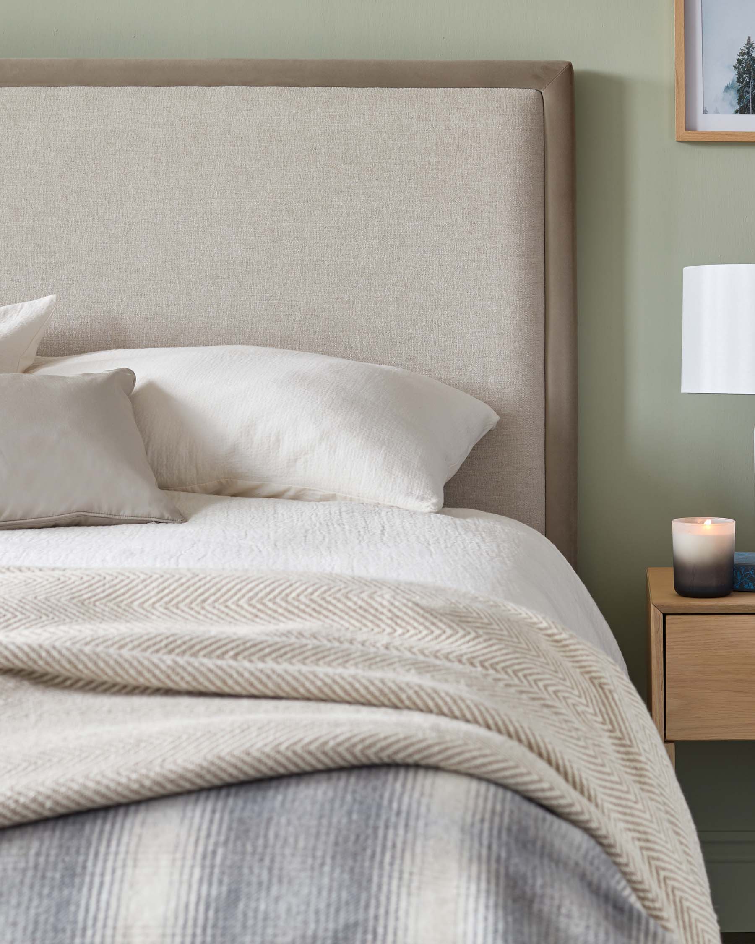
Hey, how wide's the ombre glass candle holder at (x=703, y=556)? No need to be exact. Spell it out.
eight centimetres
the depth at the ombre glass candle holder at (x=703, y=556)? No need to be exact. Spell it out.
one hundred seventy-nine centimetres
